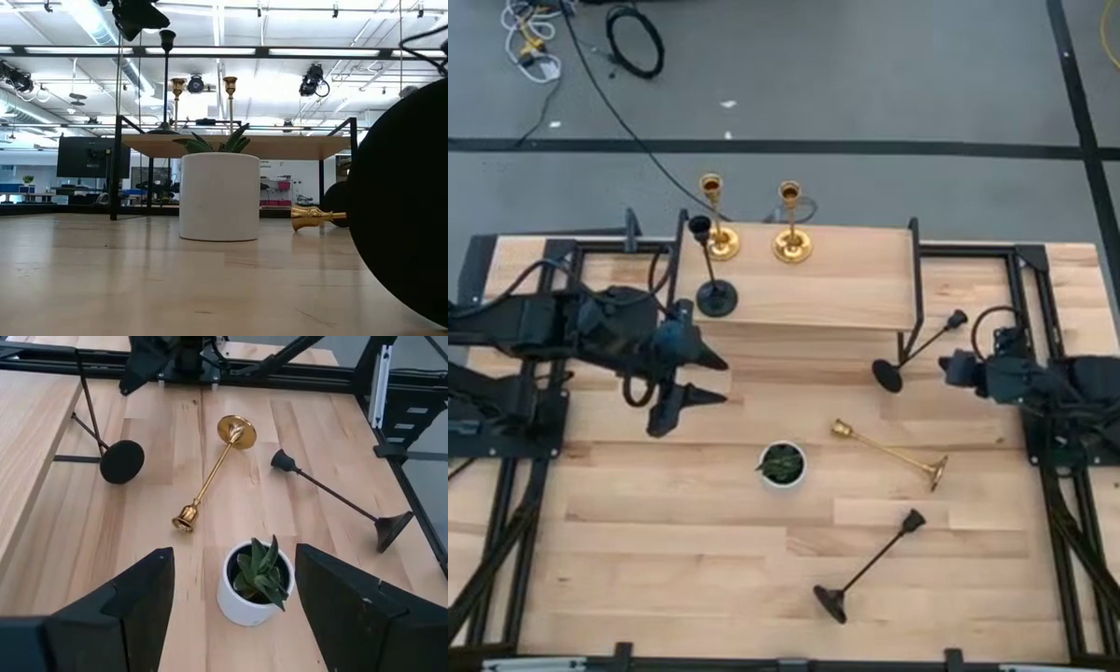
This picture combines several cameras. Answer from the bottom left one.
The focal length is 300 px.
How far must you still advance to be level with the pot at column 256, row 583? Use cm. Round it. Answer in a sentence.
Depth-wise, along the approach, the pot at column 256, row 583 lies in front of the fingers by 16 cm.

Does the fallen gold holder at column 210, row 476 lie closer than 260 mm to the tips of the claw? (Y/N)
N

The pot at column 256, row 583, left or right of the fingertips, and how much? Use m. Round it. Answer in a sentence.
The horizontal offset in the image from the tool tip to the pot at column 256, row 583 is 0.04 m right.

